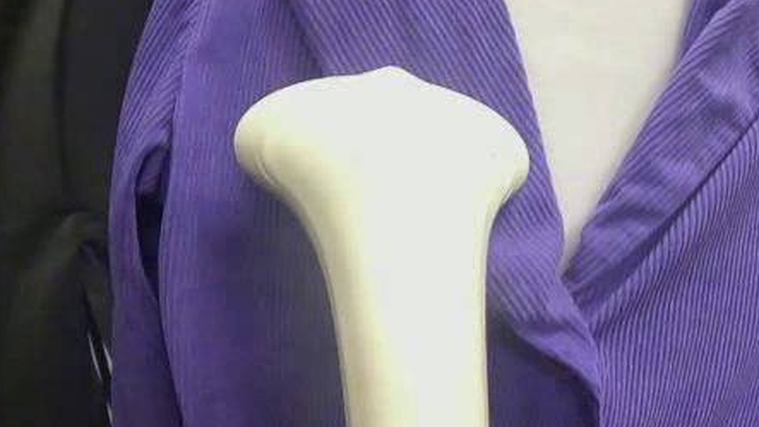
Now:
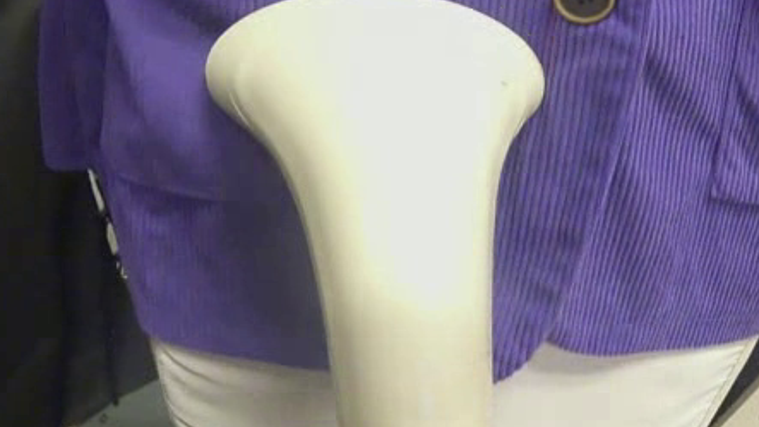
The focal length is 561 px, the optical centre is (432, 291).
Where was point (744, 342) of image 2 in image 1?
out of view
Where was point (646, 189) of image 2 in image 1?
out of view
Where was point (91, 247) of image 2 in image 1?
out of view
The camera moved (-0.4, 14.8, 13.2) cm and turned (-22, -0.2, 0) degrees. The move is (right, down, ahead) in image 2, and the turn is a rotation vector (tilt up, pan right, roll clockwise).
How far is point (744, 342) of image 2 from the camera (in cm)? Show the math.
Match in image 1: out of view, so can't triangulate
Depth ~ 30.3 cm
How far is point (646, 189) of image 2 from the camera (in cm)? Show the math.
Match in image 1: out of view, so can't triangulate
Depth ~ 22.5 cm
